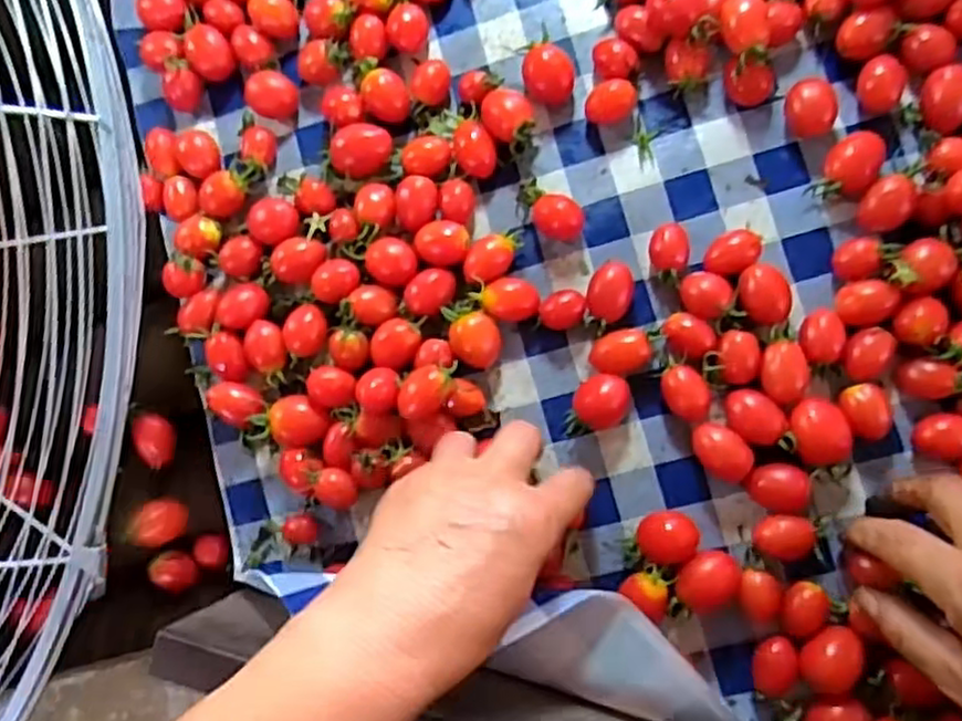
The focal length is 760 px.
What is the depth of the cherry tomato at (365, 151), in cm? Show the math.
Edges: (329, 151), (393, 151)
Actual span ≈ 3.7 cm
Apparent span = 393 − 329 = 64 px
Depth = focal length × actual span / apparent span = 760 × 3.7 / 64 = 43.9 cm
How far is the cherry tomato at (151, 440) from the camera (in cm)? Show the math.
Edges: (153, 413), (153, 469)
Actual span ≈ 3.7 cm
Apparent span = 469 − 413 = 56 px
Depth = focal length × actual span / apparent span = 760 × 3.7 / 56 = 50.2 cm
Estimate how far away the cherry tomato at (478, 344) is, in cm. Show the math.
Edges: (475, 311), (475, 369)
Actual span ≈ 3.2 cm
Apparent span = 369 − 311 = 58 px
Depth = focal length × actual span / apparent span = 760 × 3.2 / 58 = 41.9 cm
